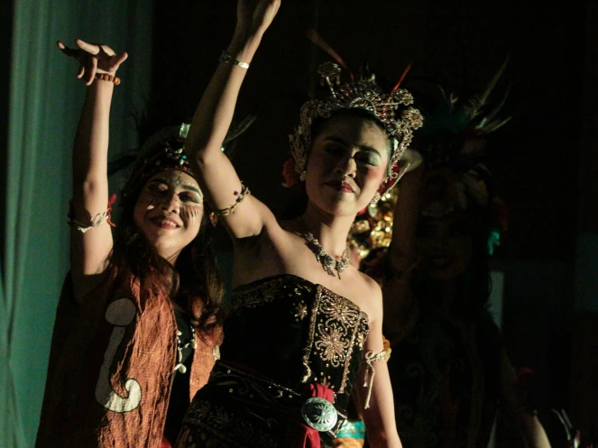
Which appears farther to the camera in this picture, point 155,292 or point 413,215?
point 413,215

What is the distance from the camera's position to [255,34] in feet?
11.4

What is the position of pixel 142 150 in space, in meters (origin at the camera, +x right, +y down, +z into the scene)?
(-0.47, -0.22, 5.60)

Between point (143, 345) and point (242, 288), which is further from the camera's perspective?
point (143, 345)

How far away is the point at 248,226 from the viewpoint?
3681 millimetres

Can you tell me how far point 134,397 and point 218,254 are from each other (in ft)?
7.78

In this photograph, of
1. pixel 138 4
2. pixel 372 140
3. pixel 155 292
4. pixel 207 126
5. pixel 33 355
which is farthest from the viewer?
pixel 138 4

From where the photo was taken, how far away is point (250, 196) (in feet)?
12.1

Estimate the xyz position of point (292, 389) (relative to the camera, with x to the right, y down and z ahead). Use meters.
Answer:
(-0.01, 0.32, 3.61)

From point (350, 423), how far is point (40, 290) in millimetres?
1119

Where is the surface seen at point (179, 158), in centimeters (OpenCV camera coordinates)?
(-35, -19, 540)

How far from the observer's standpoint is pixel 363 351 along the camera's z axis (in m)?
4.10

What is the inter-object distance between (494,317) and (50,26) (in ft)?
7.73

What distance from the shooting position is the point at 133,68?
23.6 feet

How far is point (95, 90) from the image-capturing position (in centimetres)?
405

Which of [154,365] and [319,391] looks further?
[154,365]

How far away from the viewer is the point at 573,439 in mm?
5994

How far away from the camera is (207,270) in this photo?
5.44 metres

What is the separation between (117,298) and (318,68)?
81 centimetres

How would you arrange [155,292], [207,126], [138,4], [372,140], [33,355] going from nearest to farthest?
[207,126], [372,140], [155,292], [33,355], [138,4]

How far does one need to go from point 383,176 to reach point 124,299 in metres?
0.88

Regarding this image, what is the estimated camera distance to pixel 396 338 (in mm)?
6207

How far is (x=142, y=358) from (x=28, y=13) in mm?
1358
